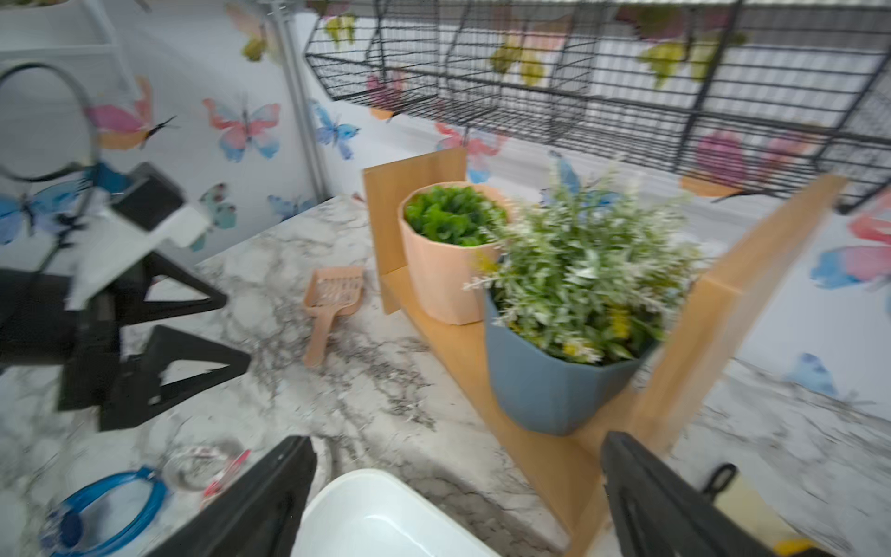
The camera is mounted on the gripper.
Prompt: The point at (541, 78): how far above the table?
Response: 28.7 centimeters

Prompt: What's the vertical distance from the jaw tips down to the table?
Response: 26.4 centimeters

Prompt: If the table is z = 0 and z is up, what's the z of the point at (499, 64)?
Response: 29.7 centimeters

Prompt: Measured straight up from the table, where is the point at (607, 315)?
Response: 22.0 centimeters

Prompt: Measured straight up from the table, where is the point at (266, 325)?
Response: 0.0 centimeters

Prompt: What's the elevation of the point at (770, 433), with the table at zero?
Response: 0.0 centimeters

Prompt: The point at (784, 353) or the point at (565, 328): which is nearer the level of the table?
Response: the point at (784, 353)

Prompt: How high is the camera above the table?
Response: 36.4 centimeters

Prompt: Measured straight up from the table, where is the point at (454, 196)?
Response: 20.3 centimeters

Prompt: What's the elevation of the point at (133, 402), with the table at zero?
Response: 17.5 centimeters

